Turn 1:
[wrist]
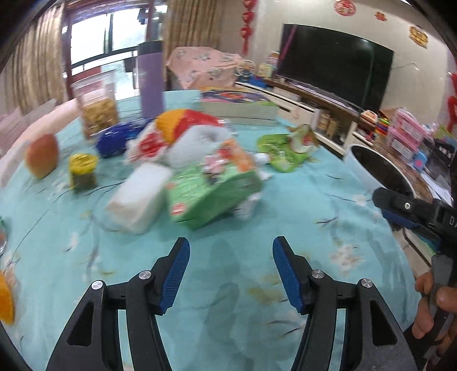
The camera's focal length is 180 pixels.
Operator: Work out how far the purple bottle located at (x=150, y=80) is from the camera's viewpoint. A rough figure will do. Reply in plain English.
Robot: Close to 30 centimetres.
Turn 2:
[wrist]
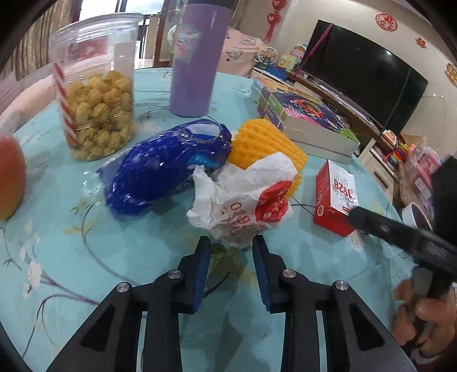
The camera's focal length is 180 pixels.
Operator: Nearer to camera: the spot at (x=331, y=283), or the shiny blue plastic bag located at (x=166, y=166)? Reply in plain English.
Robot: The shiny blue plastic bag located at (x=166, y=166) is closer to the camera.
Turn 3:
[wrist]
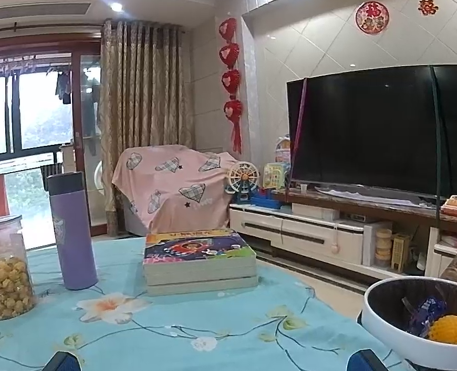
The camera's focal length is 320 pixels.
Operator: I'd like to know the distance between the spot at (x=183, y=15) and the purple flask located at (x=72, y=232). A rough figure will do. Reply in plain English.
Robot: roughly 294 centimetres
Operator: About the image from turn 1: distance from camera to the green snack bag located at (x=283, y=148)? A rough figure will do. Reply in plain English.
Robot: Looks like 28 centimetres.
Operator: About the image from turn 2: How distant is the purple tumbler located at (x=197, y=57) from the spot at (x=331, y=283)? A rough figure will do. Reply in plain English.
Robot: About 27 centimetres.
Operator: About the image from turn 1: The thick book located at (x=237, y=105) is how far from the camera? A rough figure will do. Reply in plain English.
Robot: Close to 35 centimetres.
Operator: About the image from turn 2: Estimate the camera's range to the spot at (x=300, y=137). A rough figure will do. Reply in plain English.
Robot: Around 22 centimetres.
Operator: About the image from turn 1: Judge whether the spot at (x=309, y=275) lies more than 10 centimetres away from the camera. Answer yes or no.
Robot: No
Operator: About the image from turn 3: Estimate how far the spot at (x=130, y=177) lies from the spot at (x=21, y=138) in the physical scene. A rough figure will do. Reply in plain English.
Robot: About 190 centimetres apart.
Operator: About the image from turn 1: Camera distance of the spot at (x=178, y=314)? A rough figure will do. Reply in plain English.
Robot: Maybe 11 centimetres.
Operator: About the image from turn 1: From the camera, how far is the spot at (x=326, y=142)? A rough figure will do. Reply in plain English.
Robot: The depth is 133 centimetres.
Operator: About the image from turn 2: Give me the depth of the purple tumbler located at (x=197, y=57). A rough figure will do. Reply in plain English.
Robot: Maybe 15 centimetres.
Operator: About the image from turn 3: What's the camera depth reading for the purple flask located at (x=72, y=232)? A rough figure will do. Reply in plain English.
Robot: Roughly 46 centimetres.
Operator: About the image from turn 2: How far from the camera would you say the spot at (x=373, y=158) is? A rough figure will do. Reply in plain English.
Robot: I'd say 99 centimetres.
